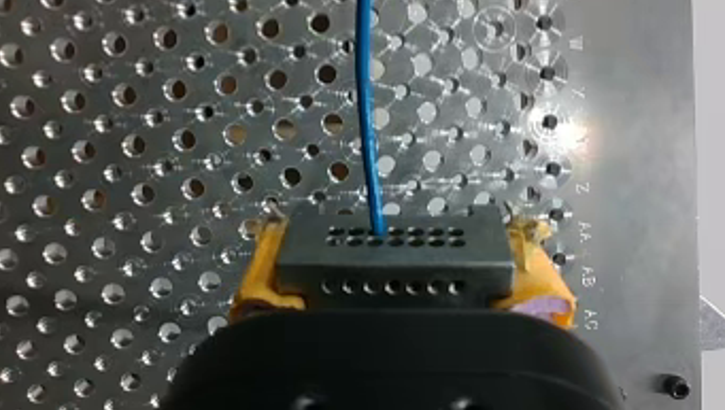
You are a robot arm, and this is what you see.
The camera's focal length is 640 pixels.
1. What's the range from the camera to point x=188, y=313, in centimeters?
29.4
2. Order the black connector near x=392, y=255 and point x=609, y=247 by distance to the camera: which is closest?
black connector near x=392, y=255
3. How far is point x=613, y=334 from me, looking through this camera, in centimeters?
29.6
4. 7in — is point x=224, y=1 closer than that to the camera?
no
